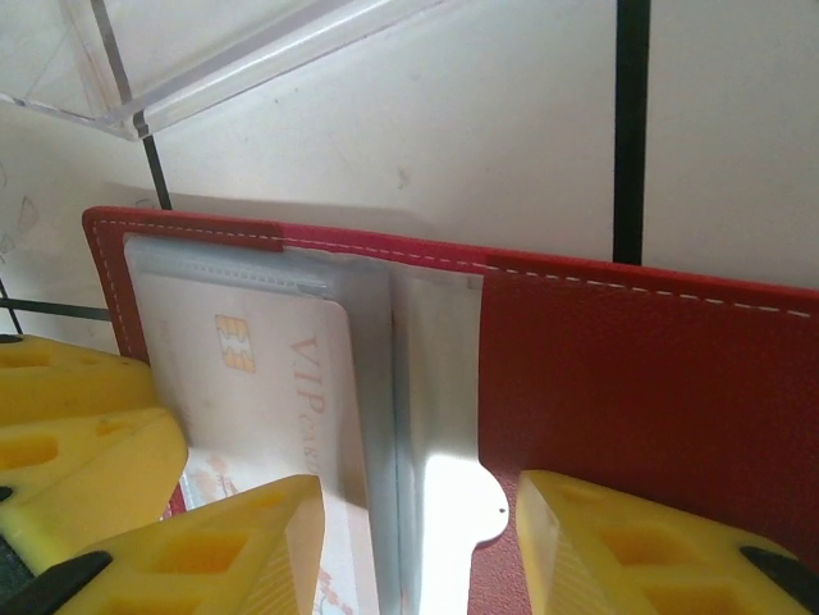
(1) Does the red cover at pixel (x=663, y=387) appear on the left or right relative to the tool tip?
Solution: Hmm, right.
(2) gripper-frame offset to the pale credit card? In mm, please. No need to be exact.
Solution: Looks like 33 millimetres left, 19 millimetres up and 16 millimetres forward.
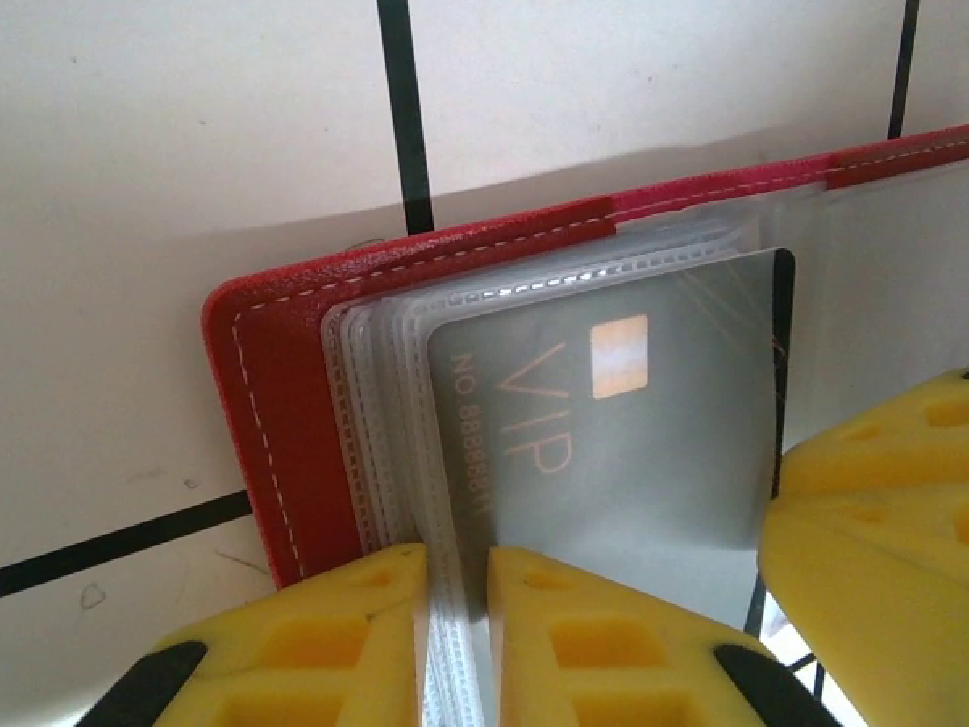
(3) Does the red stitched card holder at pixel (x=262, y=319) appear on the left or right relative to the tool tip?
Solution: Hmm, left.
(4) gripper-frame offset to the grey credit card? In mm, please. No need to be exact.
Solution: Looks like 21 millimetres right, 24 millimetres up and 7 millimetres forward.
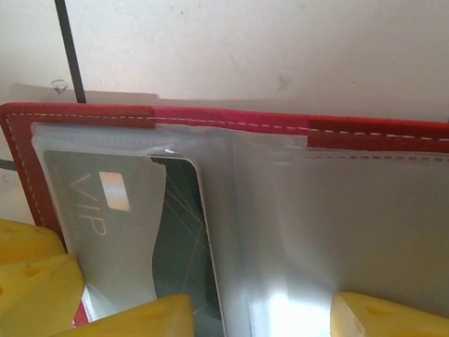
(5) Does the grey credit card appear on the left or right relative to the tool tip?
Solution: Hmm, left.
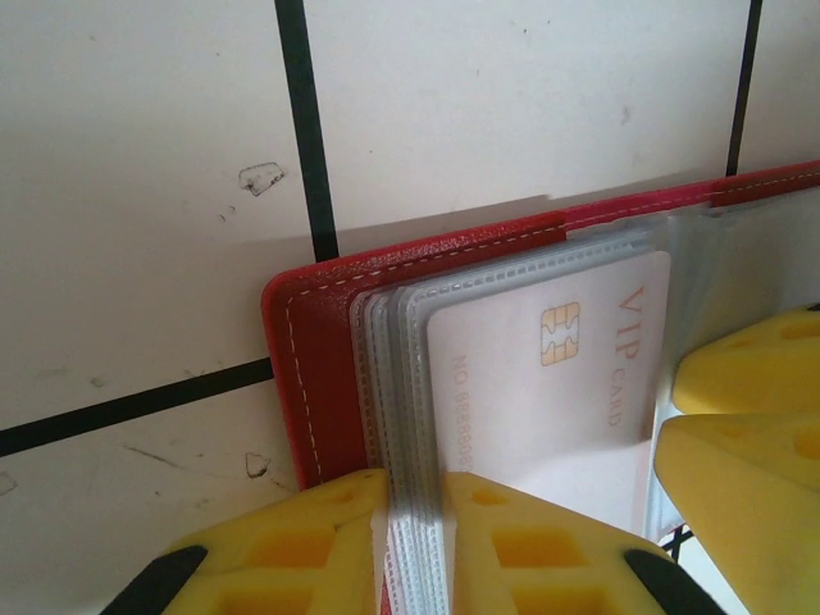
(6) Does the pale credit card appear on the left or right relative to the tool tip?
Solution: Hmm, right.
